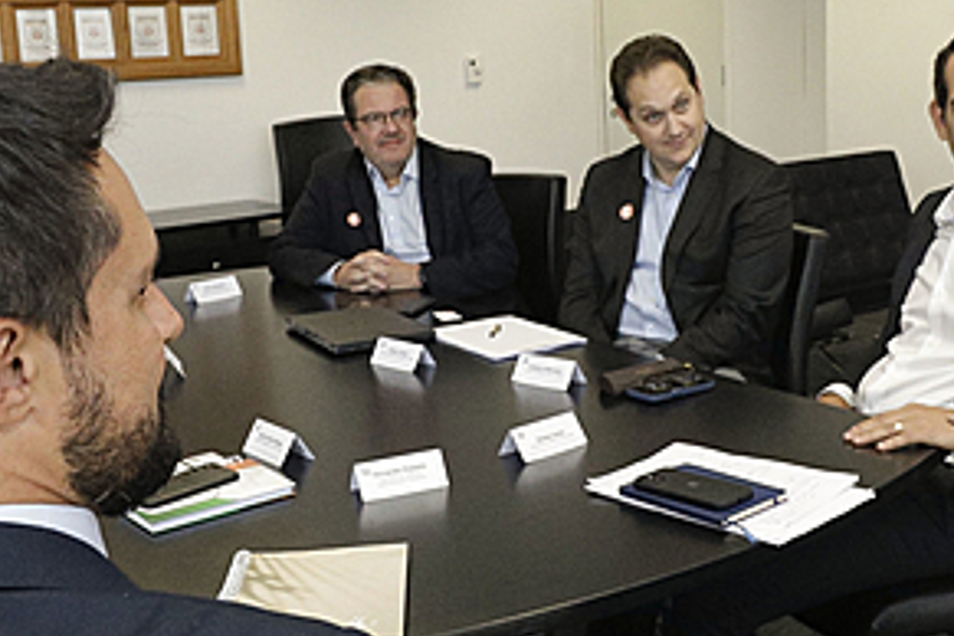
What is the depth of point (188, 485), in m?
2.078
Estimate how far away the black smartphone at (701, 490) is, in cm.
196.0
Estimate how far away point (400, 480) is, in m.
2.104
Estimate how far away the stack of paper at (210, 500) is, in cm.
203.1
